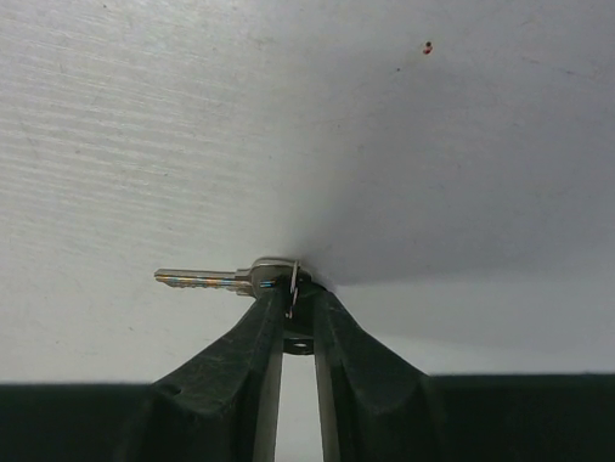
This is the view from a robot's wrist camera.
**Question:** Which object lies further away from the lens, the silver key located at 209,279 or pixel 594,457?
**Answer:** That's the silver key located at 209,279.

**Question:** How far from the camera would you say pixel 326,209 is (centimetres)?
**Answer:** It's roughly 13.3 centimetres from the lens.

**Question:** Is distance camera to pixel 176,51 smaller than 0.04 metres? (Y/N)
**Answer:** N.

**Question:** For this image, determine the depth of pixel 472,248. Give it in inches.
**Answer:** Depth: 5.5 inches.

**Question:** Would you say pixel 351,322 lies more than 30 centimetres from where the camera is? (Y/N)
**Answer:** N.

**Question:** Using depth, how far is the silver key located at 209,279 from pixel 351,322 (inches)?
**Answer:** It comes to 2.6 inches.

